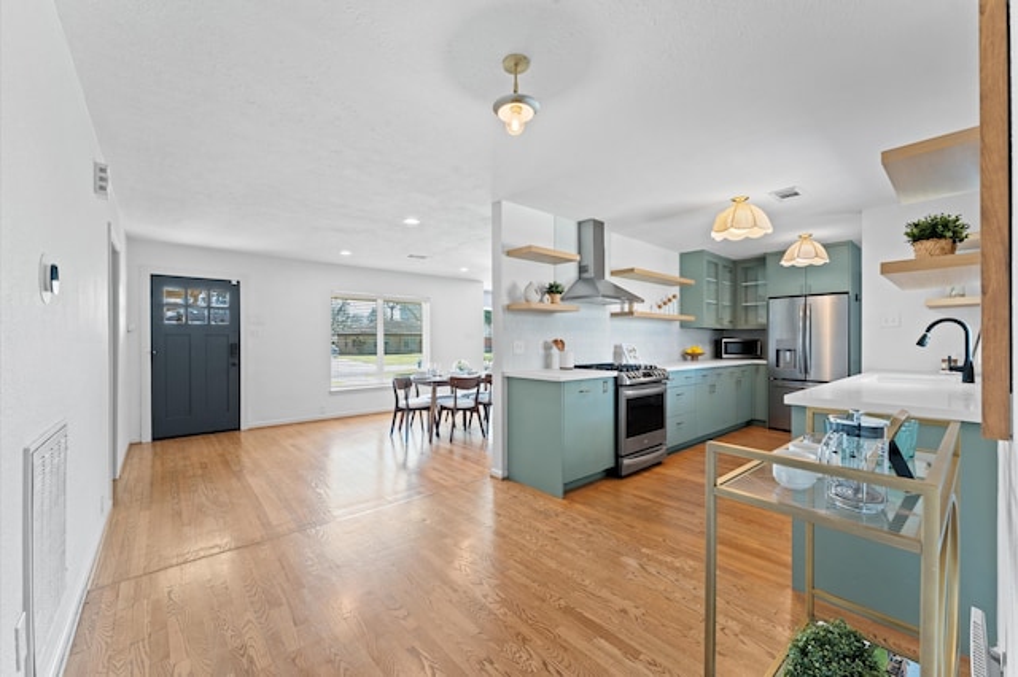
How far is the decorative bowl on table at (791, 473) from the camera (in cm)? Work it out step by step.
Edge pixels: (772, 474), (818, 475)
Real size ≈ 12.2 cm
Size in pixels = √((818 - 772)² + (475 - 474)²) = 46 px
Focal length ≈ 430 px
Depth = focal length × real size / size in pixels = 430 × 12.2 / 46 = 114.0 cm
